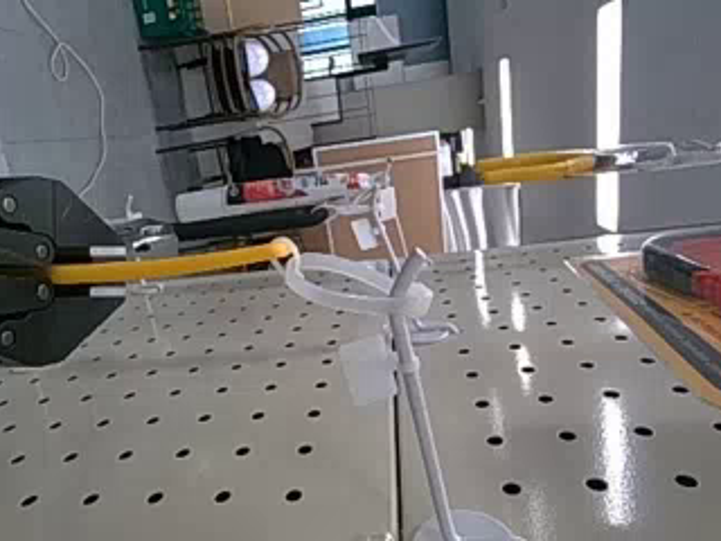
Which of pixel (393, 463) and pixel (663, 490) is at the front, depth-wise?
pixel (663, 490)
Find the distance between pixel (557, 492) and the camera. Answer in inches.
7.0 in
Which lies at a shorter distance from the camera: pixel (472, 460) or pixel (314, 75)?
pixel (472, 460)
